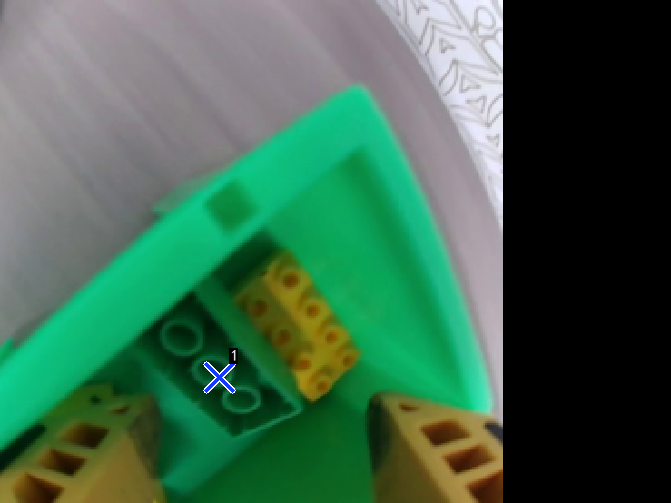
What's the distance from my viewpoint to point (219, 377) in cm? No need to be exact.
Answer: About 11 centimetres
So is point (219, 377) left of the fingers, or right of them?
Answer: Left
